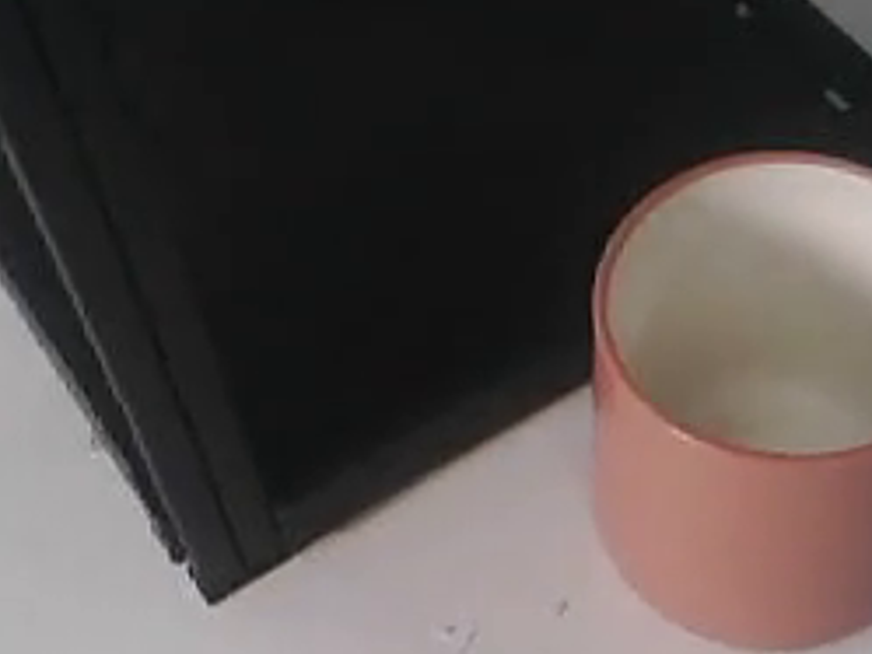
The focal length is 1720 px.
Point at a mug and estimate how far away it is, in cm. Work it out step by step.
Pixel: (789, 309)
Edge pixels: (725, 642), (822, 159)
Apparent span = sqrt((822 - 725)^2 + (642 - 159)^2) = 493 px
Actual span: about 11.2 cm
Distance = focal length * actual span / apparent span = 1720 * 11.2 / 493 = 39.1 cm
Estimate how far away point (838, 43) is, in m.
0.483
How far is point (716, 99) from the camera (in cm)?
49.1
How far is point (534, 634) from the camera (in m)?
0.417
